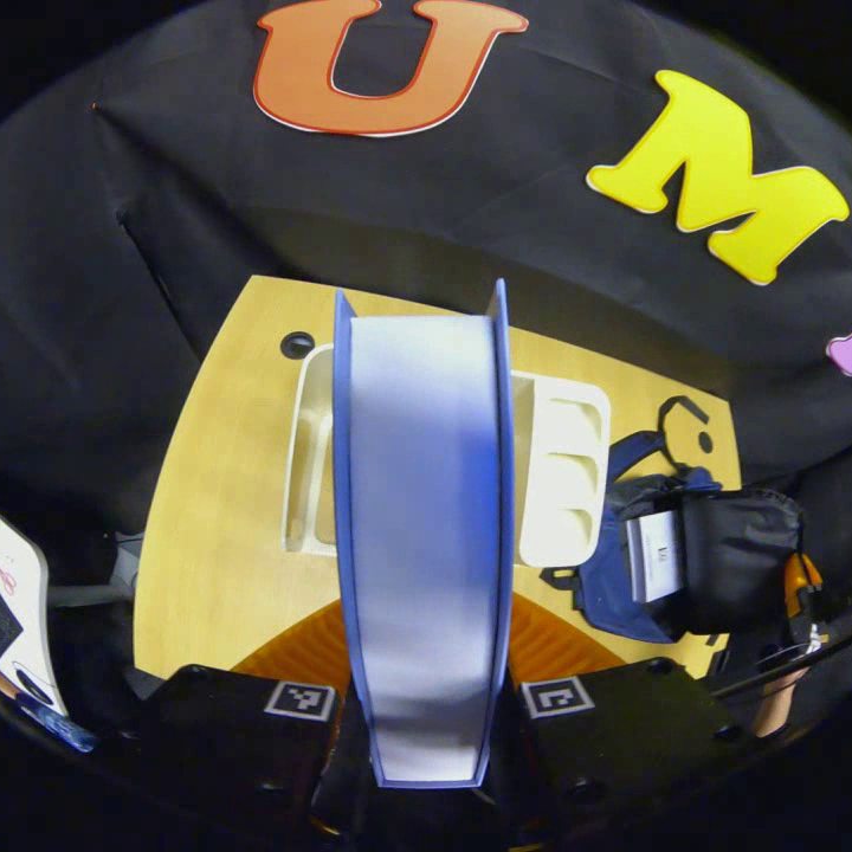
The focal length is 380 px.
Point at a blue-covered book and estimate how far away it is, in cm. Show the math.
Position in the image: (421, 522)
Edge pixels: (336, 538), (512, 535)
Span in pixels = √((512 − 336)² + (538 − 535)²) = 176 px
Actual span ≈ 4.6 cm
Distance = focal length × actual span ÷ span in pixels = 380 × 4.6 ÷ 176 = 9.9 cm
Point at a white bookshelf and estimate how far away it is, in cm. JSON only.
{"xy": [562, 478], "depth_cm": 38.4}
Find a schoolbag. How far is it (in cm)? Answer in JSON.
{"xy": [685, 556], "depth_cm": 46.7}
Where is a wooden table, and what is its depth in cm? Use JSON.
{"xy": [211, 522], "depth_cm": 41.6}
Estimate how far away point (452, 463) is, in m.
0.097
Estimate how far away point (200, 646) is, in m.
0.350
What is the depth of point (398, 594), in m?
0.092
